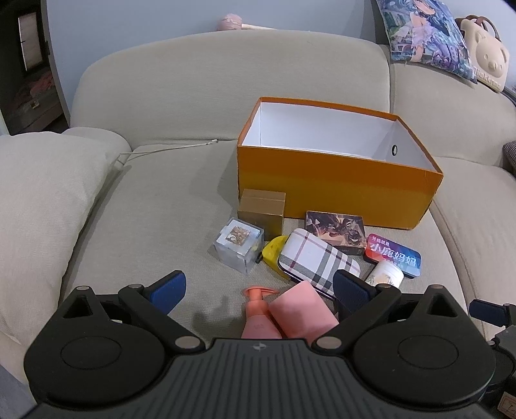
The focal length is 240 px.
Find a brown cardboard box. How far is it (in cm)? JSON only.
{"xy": [260, 208], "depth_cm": 31.4}
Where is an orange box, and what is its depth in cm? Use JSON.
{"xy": [342, 159], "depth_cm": 28.3}
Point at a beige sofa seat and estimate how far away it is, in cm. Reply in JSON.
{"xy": [463, 213], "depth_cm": 38.6}
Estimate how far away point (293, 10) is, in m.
0.549
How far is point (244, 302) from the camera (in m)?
0.291
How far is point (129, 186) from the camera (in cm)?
45.8
